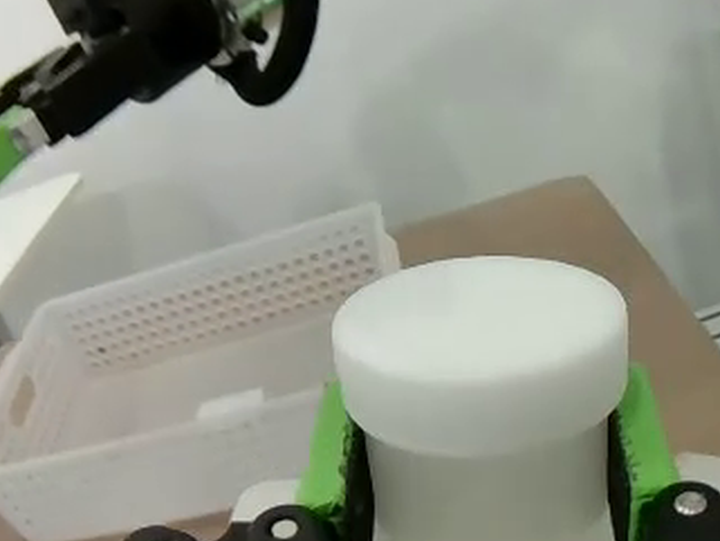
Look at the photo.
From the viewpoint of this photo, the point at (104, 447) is 1.4ft away.
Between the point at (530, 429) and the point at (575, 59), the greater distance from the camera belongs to the point at (575, 59).
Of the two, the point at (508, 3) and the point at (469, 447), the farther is the point at (508, 3).
